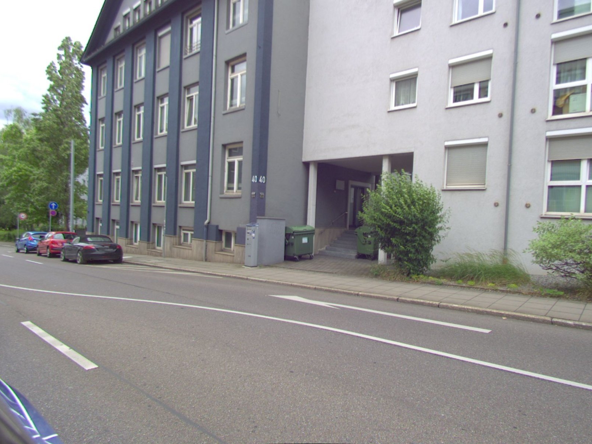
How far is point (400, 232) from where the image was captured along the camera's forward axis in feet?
34.6

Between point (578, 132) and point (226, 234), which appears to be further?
point (226, 234)

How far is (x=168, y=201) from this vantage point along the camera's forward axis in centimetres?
2012

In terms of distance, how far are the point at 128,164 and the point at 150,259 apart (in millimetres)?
7354

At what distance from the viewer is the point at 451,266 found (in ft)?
34.6

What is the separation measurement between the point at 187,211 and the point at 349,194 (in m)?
8.47

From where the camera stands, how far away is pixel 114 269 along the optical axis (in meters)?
15.2

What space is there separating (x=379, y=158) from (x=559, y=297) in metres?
9.58

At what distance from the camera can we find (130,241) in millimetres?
23837

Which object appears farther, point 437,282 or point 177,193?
point 177,193

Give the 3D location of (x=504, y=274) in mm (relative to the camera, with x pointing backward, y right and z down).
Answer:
(-9530, 5532, 1343)

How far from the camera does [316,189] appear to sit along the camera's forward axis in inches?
671

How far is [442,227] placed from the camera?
488 inches

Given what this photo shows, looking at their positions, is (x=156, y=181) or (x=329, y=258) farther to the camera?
(x=156, y=181)

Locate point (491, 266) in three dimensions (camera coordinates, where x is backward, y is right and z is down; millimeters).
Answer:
(-9862, 5358, 1198)

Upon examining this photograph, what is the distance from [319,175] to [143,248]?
1134 cm

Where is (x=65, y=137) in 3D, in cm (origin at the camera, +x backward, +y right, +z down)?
(-3733, -2261, -811)

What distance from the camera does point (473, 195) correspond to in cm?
1171

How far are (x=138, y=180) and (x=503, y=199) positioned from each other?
798 inches

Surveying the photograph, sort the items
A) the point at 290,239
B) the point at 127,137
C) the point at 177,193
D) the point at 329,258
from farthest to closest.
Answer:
the point at 127,137 > the point at 177,193 > the point at 329,258 > the point at 290,239

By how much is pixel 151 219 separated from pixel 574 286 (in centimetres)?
2013

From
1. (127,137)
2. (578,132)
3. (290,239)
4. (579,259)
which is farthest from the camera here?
(127,137)

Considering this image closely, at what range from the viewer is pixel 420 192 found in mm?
10604
